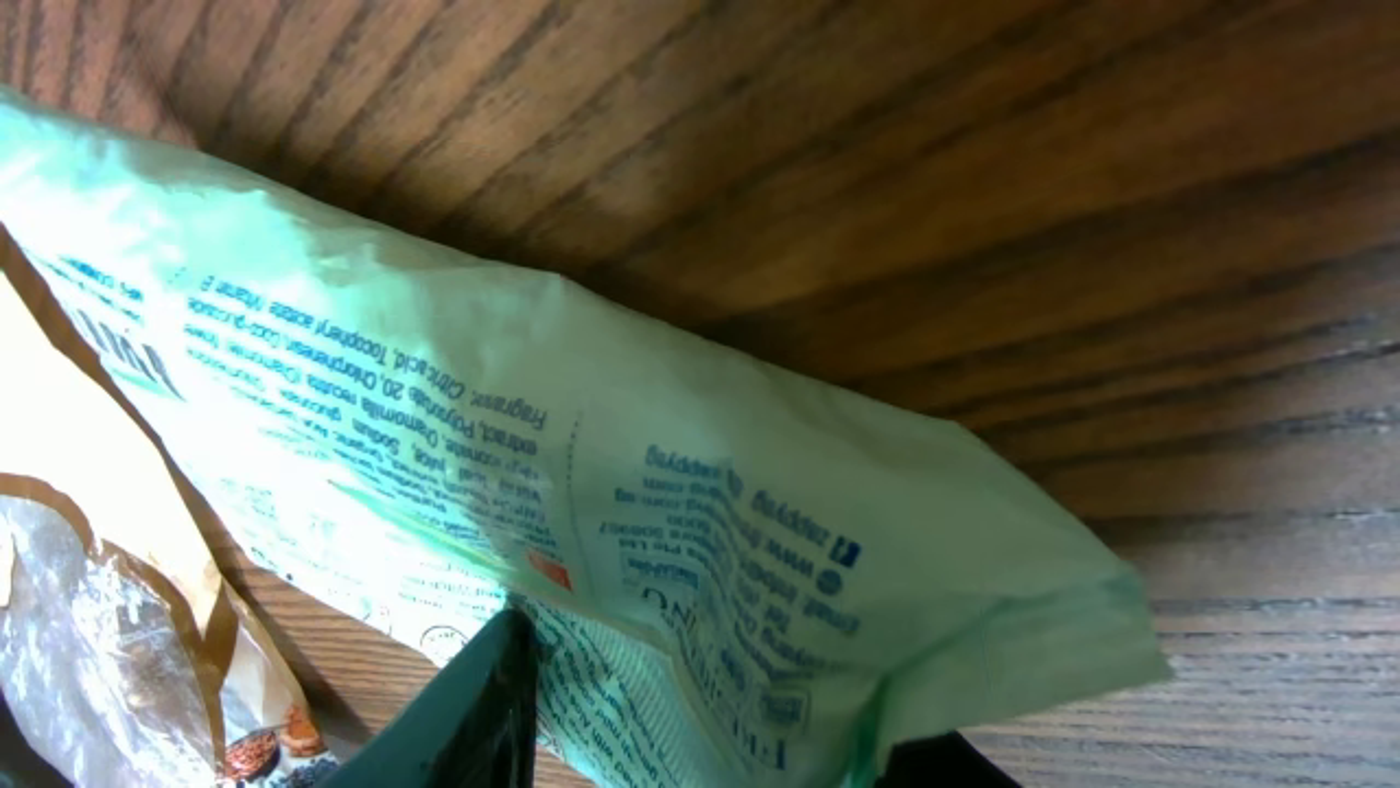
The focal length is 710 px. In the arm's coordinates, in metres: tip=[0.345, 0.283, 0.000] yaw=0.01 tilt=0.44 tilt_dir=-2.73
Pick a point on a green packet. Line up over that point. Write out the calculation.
Green packet: at (965, 603)
Going straight down, the gripper lands at: (716, 603)
Error right in the picture ≈ 0.030 m
Error up in the picture ≈ 0.029 m
Picture right, in the arm's axes = (cos(yaw), sin(yaw)) = (cos(0.01), sin(0.01)) = (1.000, 0.010)
Picture up, in the arm's axes = (-sin(yaw), cos(yaw)) = (-0.010, 1.000)
Move = error right * picture right + error up * picture up = 0.030 * (1.000, 0.010) + 0.029 * (-0.010, 1.000) = (0.030, 0.029) m
New position = tip + move = (0.345, 0.283) + (0.030, 0.029) = (0.375, 0.312) m
Distance to move = sqrt(0.030^2 + 0.029^2) = 0.042 m
Already lined up (within 0.02 m)? 0.042 >= 0.02, so no
